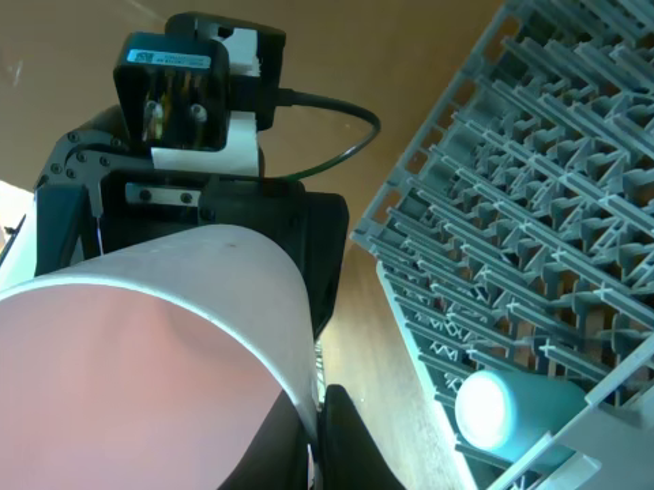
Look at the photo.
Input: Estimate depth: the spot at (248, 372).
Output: 0.142 m.
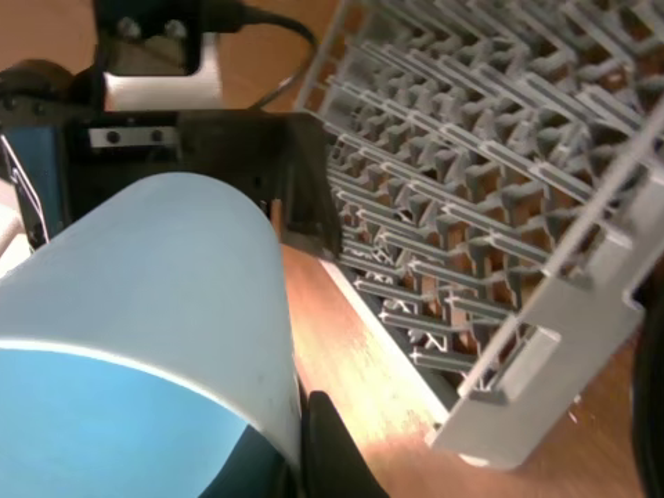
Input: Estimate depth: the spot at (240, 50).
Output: 0.776 m.
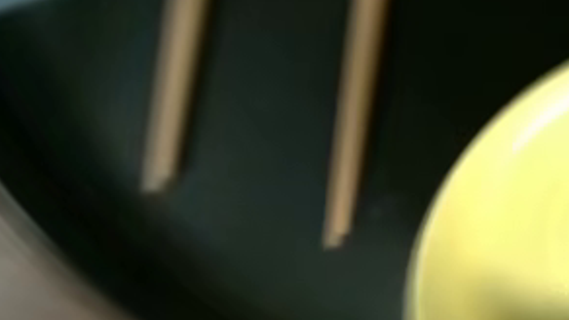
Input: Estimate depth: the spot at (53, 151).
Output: 0.195 m.
